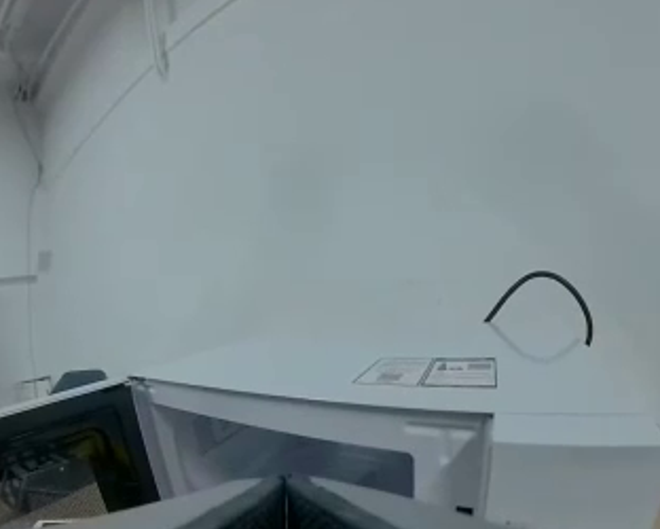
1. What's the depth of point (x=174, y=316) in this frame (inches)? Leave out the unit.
40.5
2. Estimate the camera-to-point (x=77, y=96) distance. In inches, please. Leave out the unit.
56.9
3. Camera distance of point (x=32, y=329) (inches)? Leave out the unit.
62.7
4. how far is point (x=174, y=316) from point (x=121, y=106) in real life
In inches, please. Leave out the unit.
38.6
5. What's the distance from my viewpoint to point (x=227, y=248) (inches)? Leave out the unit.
35.7
